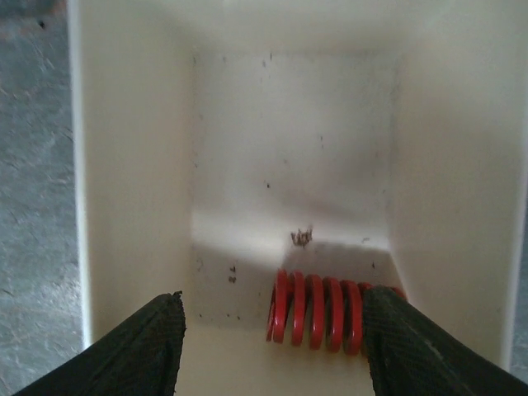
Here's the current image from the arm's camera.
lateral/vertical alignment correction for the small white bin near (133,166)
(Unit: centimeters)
4.4 centimeters to the left, 3.4 centimeters up.

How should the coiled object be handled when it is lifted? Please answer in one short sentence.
It should be gripped gently across its sides so that the coils are not stretched or bent.

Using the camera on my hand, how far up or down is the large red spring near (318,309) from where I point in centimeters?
2.3 centimeters down.

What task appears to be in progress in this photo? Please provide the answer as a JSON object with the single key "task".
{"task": "picking up a red coil from a white container, or placing it there"}

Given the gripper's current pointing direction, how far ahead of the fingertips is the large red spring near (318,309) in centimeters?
2.1 centimeters.

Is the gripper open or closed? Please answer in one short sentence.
The gripper is open, with its two black fingers apart.

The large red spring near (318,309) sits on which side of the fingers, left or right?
Right.

